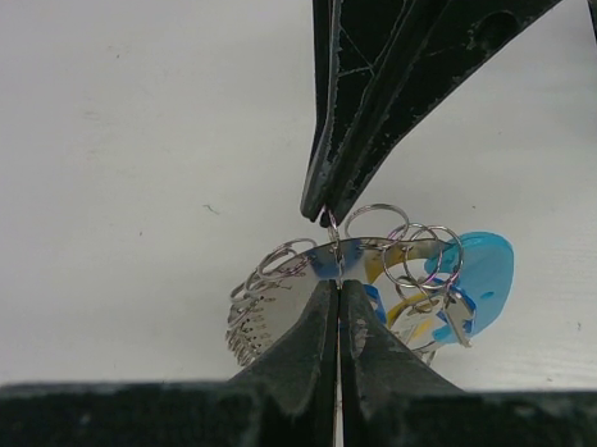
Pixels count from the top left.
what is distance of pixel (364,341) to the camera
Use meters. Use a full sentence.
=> The camera is separated from pixel (364,341) by 0.095 meters.
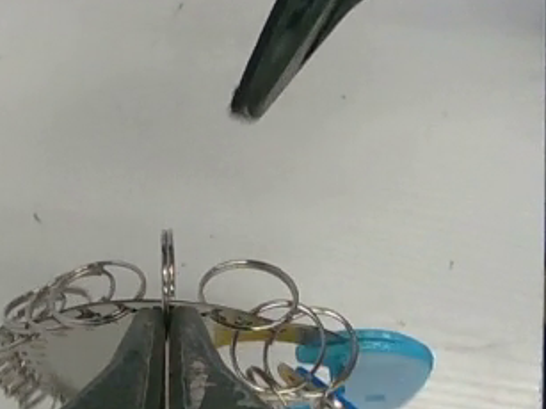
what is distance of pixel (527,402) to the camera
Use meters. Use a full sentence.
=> The camera is separated from pixel (527,402) by 0.324 meters.
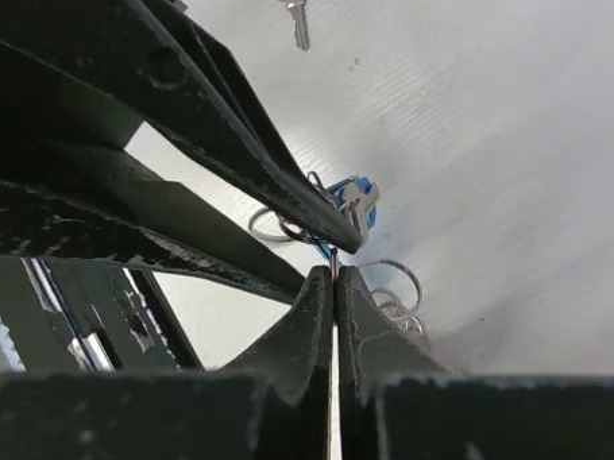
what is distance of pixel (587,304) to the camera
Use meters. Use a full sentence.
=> The camera is separated from pixel (587,304) by 0.269 meters.
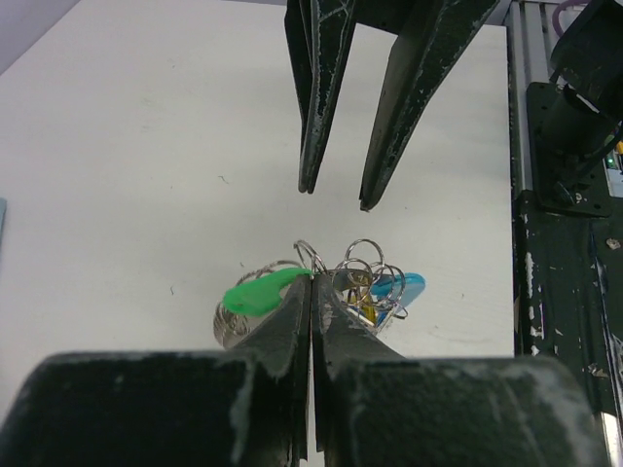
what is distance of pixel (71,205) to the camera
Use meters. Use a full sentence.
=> The camera is separated from pixel (71,205) by 0.411 meters.
